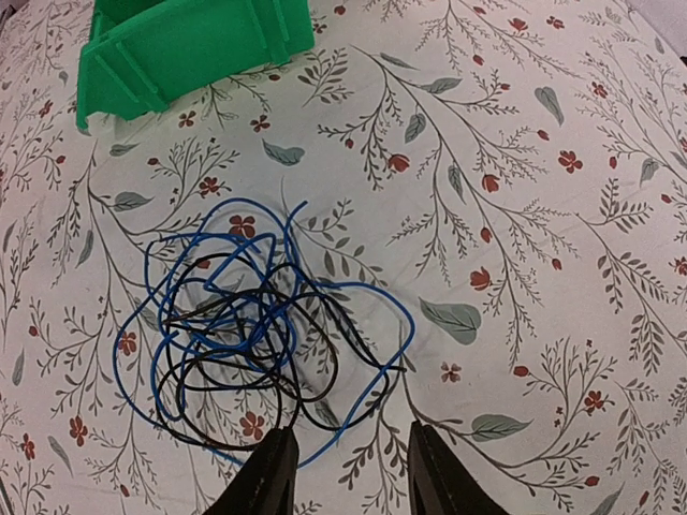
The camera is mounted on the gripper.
Q1. Which is closest to the camera between the point at (151, 443) and the point at (93, 182)?
A1. the point at (151, 443)

Q2. Which is closest to the camera between the point at (297, 133) and the point at (284, 264)?
A2. the point at (284, 264)

Q3. How far into the scene is the point at (269, 197), counting from the camera in centimeters?
A3. 19.8 cm

Q4. Depth of the point at (83, 426) from the viewer in centimeters?
A4. 16.9 cm

Q5. What's the depth of the point at (106, 377) in this frame in centimeters?
A5. 17.7 cm

Q6. Could you tell me how far apart the point at (297, 133) and the point at (269, 197) really are in centimeters?
A6. 4.4 cm

